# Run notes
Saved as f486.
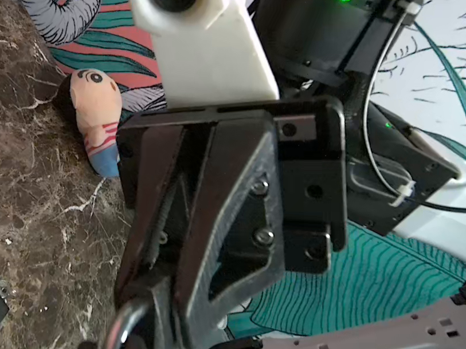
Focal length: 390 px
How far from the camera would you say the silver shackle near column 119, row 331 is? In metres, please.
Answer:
Roughly 0.091 metres from the viewpoint.
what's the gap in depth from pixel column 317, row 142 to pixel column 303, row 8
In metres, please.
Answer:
About 0.040 metres further away.
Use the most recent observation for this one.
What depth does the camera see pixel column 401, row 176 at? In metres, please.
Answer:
Maybe 0.275 metres.
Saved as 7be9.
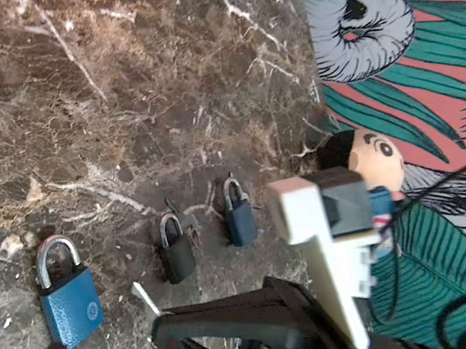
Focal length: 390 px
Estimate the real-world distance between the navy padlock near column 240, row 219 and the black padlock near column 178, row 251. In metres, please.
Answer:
About 0.101 metres.
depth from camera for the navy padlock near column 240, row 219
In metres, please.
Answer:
I'd say 0.416 metres.
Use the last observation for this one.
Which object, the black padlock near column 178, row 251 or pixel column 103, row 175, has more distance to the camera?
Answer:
Farther: the black padlock near column 178, row 251
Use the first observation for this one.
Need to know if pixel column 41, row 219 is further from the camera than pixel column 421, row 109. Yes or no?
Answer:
no
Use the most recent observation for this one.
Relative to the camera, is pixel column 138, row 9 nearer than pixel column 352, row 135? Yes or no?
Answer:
yes
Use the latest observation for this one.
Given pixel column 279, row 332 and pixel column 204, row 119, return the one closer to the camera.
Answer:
Pixel column 279, row 332 is nearer the lens.
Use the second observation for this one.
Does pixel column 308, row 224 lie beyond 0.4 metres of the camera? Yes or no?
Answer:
no
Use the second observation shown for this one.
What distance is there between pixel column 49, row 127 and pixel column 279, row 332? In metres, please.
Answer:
About 0.183 metres apart.
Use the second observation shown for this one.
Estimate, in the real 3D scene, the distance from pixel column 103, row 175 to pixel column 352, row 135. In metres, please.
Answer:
About 0.444 metres, straight-line.
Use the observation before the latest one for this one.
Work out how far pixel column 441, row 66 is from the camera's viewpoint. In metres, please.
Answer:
Close to 0.672 metres.
